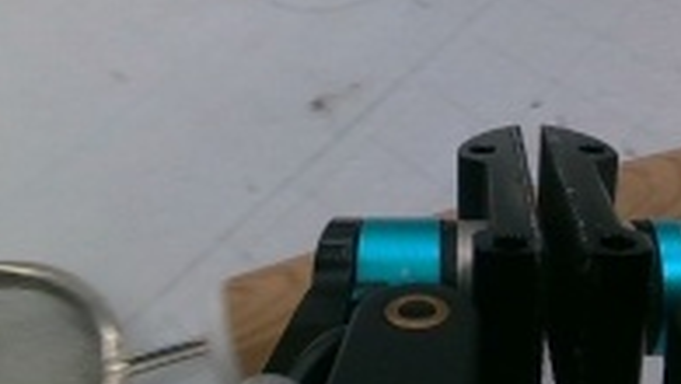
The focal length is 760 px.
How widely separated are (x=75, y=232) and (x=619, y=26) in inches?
5.46

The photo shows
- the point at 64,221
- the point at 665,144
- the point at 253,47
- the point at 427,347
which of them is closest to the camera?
the point at 427,347

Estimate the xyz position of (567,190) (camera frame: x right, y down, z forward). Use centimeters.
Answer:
(2.5, 0.0, 8.2)

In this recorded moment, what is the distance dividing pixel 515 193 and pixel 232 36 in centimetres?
14.2

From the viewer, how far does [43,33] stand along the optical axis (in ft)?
0.741

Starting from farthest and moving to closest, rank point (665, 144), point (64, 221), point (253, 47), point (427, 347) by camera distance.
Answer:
point (253, 47) > point (64, 221) > point (665, 144) > point (427, 347)

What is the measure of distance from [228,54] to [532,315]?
14.8cm

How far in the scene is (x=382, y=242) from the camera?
8.0 cm

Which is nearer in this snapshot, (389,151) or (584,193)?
(584,193)

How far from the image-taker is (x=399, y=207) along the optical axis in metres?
0.166

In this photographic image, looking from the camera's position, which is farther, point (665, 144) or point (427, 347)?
point (665, 144)

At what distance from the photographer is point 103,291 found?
0.170 metres

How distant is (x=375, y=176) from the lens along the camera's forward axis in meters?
0.172

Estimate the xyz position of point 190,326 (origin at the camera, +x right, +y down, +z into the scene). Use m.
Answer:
(-0.029, 0.027, 0.160)

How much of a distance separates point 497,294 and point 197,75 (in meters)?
0.145

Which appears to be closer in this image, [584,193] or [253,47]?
[584,193]

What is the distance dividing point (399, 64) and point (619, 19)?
0.190 feet

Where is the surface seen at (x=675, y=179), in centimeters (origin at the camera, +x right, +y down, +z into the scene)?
(6.4, -0.2, 13.8)

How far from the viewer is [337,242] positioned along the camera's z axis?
8.2 centimetres

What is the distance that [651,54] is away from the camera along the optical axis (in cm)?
17.6

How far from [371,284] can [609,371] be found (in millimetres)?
25

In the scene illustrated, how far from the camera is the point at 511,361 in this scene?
7.5cm

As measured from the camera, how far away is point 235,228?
0.172 m
